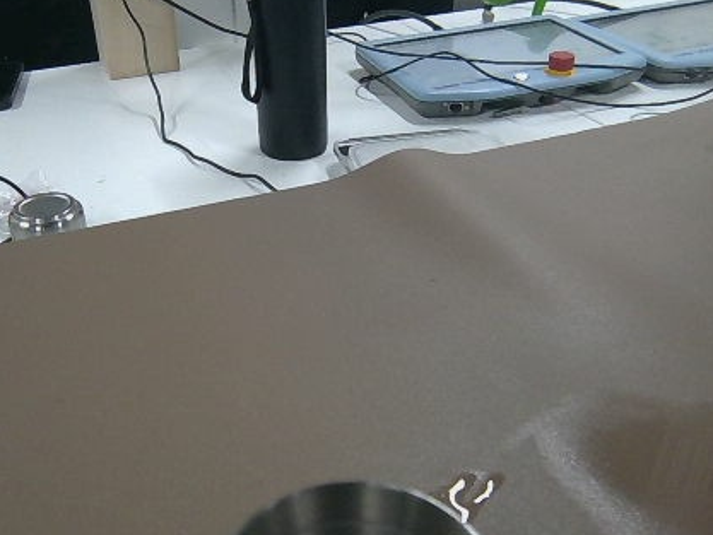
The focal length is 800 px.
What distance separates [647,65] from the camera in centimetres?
98.3

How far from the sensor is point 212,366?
356 mm

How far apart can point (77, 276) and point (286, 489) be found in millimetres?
192

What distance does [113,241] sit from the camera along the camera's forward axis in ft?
1.481

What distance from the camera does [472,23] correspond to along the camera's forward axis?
120.7 centimetres

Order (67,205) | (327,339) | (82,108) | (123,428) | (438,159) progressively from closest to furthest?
(123,428) → (327,339) → (438,159) → (67,205) → (82,108)

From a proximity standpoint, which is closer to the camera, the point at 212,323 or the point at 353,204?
the point at 212,323

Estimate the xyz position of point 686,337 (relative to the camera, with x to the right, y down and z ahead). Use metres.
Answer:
(0.153, 0.033, 0.381)

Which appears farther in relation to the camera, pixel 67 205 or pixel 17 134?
pixel 17 134

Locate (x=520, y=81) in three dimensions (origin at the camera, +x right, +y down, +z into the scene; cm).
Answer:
(18.2, -20.8, 91.1)

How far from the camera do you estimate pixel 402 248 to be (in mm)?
447

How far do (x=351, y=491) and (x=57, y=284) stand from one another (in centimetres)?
27.7

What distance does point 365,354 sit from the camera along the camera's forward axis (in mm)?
365

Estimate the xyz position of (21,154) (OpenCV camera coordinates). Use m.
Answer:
(-0.351, -0.119, 0.815)

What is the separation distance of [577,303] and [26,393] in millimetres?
264

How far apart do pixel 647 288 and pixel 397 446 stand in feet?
0.578

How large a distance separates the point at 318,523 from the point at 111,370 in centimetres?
19.1

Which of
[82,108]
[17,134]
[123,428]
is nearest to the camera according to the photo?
[123,428]

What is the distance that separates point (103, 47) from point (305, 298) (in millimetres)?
743

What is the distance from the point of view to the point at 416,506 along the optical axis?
185 mm

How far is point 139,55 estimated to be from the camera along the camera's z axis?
1.016 meters

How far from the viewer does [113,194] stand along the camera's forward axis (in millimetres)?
738
